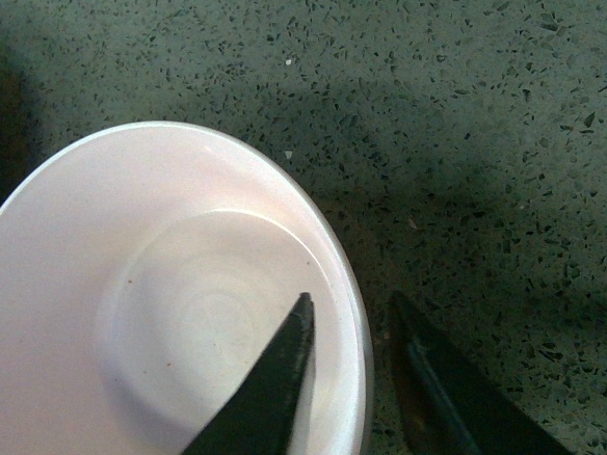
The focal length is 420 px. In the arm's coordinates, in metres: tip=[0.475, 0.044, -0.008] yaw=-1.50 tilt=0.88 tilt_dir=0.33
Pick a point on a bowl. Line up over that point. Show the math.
Bowl: at (148, 260)
Going straight down, the gripper lands at: (348, 303)
Error right in the picture ≈ -0.077 m
Error up in the picture ≈ 0.017 m
Picture right, in the arm's axes = (cos(yaw), sin(yaw)) = (cos(-1.50), sin(-1.50)) = (0.071, -0.997)
Picture up, in the arm's axes = (-sin(yaw), cos(yaw)) = (0.997, 0.071)
Move = error right · picture right + error up · picture up = -0.077 · (0.071, -0.997) + 0.017 · (0.997, 0.071) = (0.011, 0.078) m
Target = tip + move = (0.475, 0.044) + (0.011, 0.078) = (0.486, 0.122) m
Distance to move = √(0.011² + 0.078²) = 0.079 m
Already lined up (within 0.02 m)? 0.079 ≥ 0.02, so no
